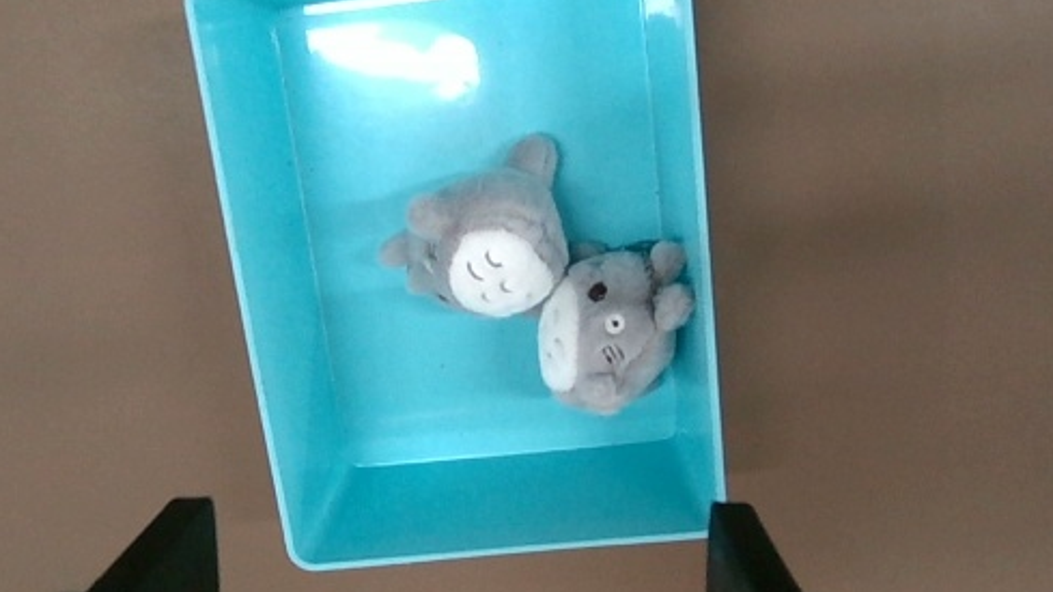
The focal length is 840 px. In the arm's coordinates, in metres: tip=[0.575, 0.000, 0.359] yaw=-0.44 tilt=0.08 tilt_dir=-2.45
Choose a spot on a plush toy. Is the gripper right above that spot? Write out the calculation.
Plush toy: at (481, 246)
Going straight down, the gripper lands at: (515, 262)
Error right in the picture ≈ -0.018 m
Error up in the picture ≈ 0.009 m
Picture right, in the arm's axes = (cos(yaw), sin(yaw)) = (cos(-0.44), sin(-0.44)) = (0.905, -0.426)
Picture up, in the arm's axes = (-sin(yaw), cos(yaw)) = (0.426, 0.905)
Move = error right × picture right + error up × picture up = -0.018 × (0.905, -0.426) + 0.009 × (0.426, 0.905) = (-0.012, 0.016) m
New position = tip + move = (0.575, 0.000) + (-0.012, 0.016) = (0.563, 0.016) m
Distance to move = √((-0.012)² + 0.016²) = 0.02000 m
Lined up (within 0.02 m)? 0.02000 ≥ 0.02, so no
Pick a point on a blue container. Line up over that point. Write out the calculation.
Blue container: at (367, 80)
Going straight down, the gripper lands at: (515, 262)
Error right in the picture ≈ -0.090 m
Error up in the picture ≈ 0.099 m
Picture right, in the arm's axes = (cos(yaw), sin(yaw)) = (cos(-0.44), sin(-0.44)) = (0.905, -0.426)
Picture up, in the arm's axes = (-sin(yaw), cos(yaw)) = (0.426, 0.905)
Move = error right × picture right + error up × picture up = -0.090 × (0.905, -0.426) + 0.099 × (0.426, 0.905) = (-0.039, 0.128) m
New position = tip + move = (0.575, 0.000) + (-0.039, 0.128) = (0.536, 0.128) m
Distance to move = √((-0.039)² + 0.128²) = 0.134 m
Lined up already (within 0.02 m)? 0.134 ≥ 0.02, so no
